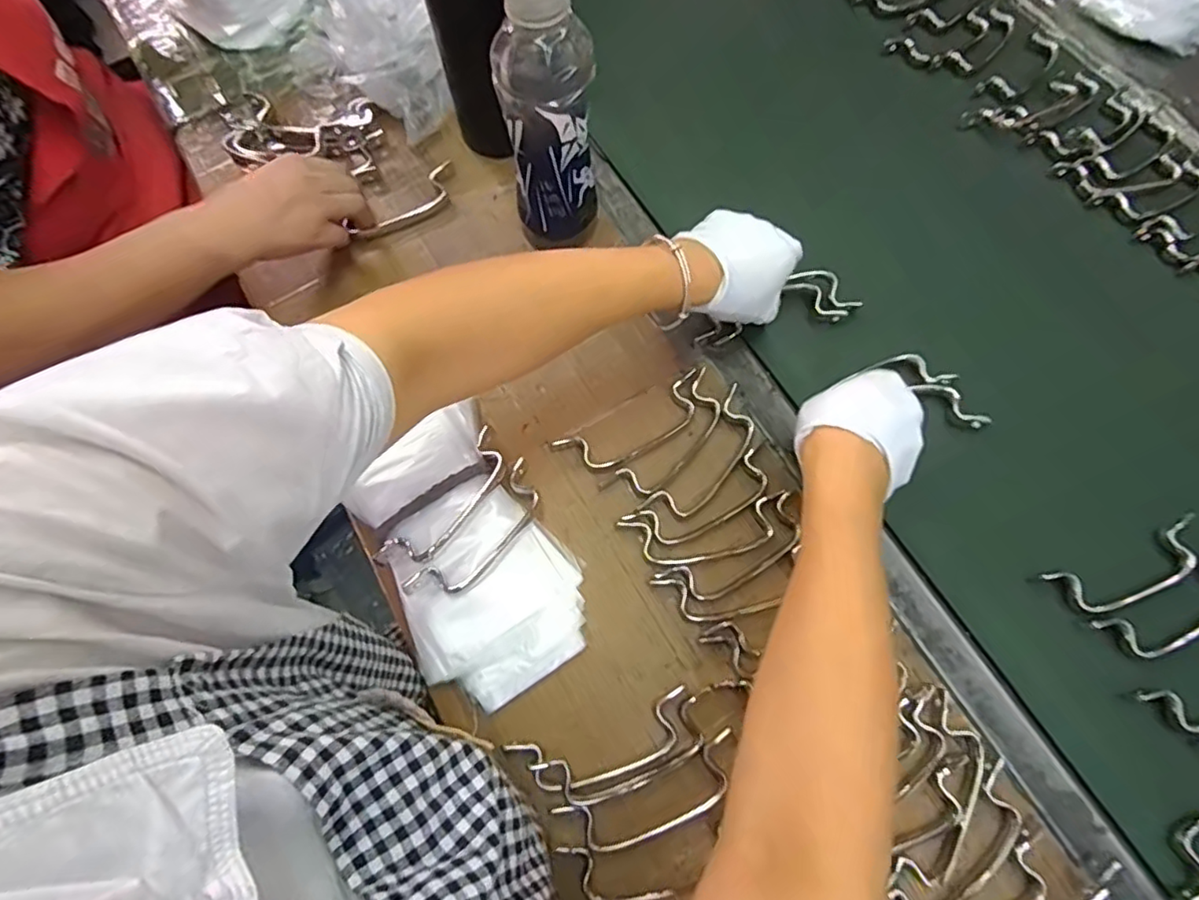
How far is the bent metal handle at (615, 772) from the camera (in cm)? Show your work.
Edge pixels: (503, 752), (688, 690)
True size ≈ 13.1 cm
Apparent size = √((688 − 503)² + (752 − 690)²) = 195 px
Focal length ≈ 610 px
Distance from the camera = focal length × true size / apparent size = 610 × 13.1 / 195 = 41.0 cm
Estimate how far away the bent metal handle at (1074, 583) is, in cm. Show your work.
Edge pixels: (1035, 578), (1194, 514)
True size ≈ 12.5 cm
Apparent size = √((1194 − 1035)² + (578 − 514)²) = 171 px
Distance from the camera = focal length × true size / apparent size = 610 × 12.5 / 171 = 44.6 cm
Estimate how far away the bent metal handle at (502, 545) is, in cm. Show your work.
Edge pixels: (525, 462), (405, 591)
True size ≈ 13.0 cm
Apparent size = √((525 − 405)² + (591 − 462)²) = 176 px
Distance from the camera = focal length × true size / apparent size = 610 × 13.0 / 176 = 45.1 cm
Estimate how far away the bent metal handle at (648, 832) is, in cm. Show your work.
Edge pixels: (557, 850), (724, 772)
True size ≈ 12.1 cm
Apparent size = √((724 − 557)² + (850 − 772)²) = 184 px
Distance from the camera = focal length × true size / apparent size = 610 × 12.1 / 184 = 40.1 cm
